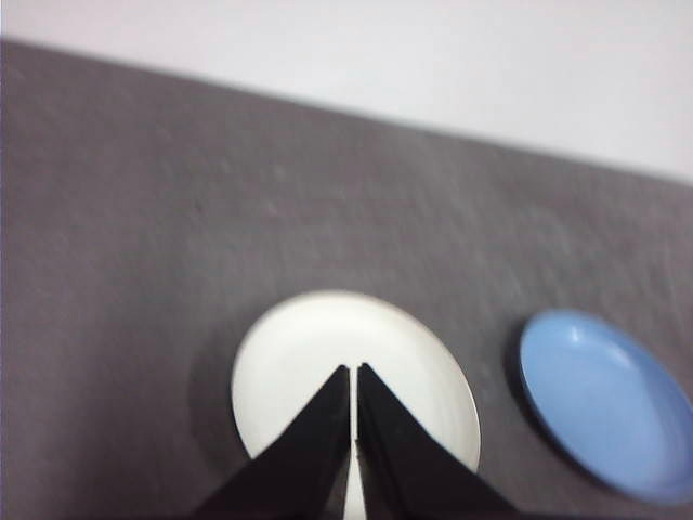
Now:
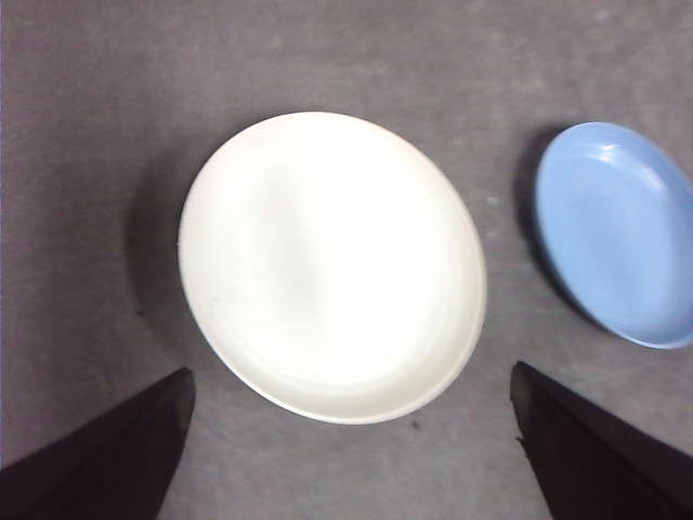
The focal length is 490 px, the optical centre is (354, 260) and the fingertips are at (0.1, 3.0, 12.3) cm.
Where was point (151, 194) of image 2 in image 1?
[205, 361]
